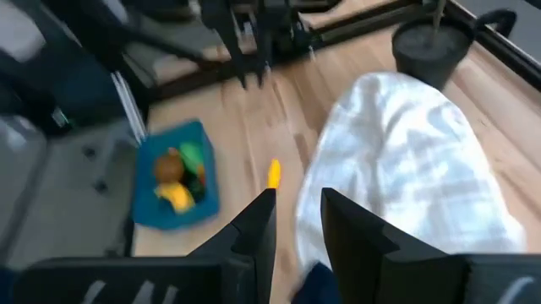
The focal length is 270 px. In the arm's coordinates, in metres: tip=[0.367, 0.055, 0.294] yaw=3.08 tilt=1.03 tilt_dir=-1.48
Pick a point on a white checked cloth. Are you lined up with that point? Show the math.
White checked cloth: pixel (399, 155)
Spot straight below the gripper: below the image
Gap right in the image ≈ 0.115 m
Gap up in the image ≈ 0.199 m
Image right, in the arm's axes = (cos(yaw), sin(yaw)) = (cos(3.08), sin(3.08)) = (-0.998, 0.062)
Image up, in the arm's axes = (-sin(yaw), cos(yaw)) = (-0.062, -0.998)
Move = gap right × image right + gap up × image up = 0.115 × (-0.998, 0.062) + 0.199 × (-0.062, -0.998) = (-0.127, -0.191) m
Target = tip + move = (0.367, 0.055) + (-0.127, -0.191) = (0.240, -0.136) m
Length of the move = √((-0.127)² + (-0.191)²) = 0.229 m
Lined up (within 0.02 m)? 0.229 ≥ 0.02, so no
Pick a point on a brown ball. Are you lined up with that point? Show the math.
Brown ball: pixel (167, 165)
Spot straight below the gripper: below the image
Gap right in the image ≈ -0.257 m
Gap up in the image ≈ 0.211 m
Image right, in the arm's axes = (cos(yaw), sin(yaw)) = (cos(3.08), sin(3.08)) = (-0.998, 0.062)
Image up, in the arm's axes = (-sin(yaw), cos(yaw)) = (-0.062, -0.998)
Move = gap right × image right + gap up × image up = -0.257 × (-0.998, 0.062) + 0.211 × (-0.062, -0.998) = (0.243, -0.227) m
Target = tip + move = (0.367, 0.055) + (0.243, -0.227) = (0.610, -0.172) m
Length of the move = √(0.243² + (-0.227)²) = 0.333 m
Lined up (within 0.02 m)? 0.333 ≥ 0.02, so no
